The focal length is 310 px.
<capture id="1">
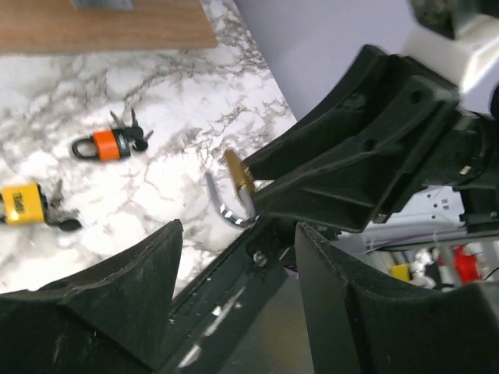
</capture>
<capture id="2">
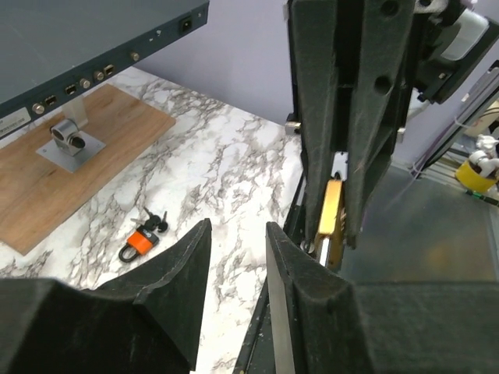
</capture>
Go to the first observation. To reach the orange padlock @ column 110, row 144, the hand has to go left.
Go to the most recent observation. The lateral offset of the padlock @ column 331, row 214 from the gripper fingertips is 44 millimetres right.
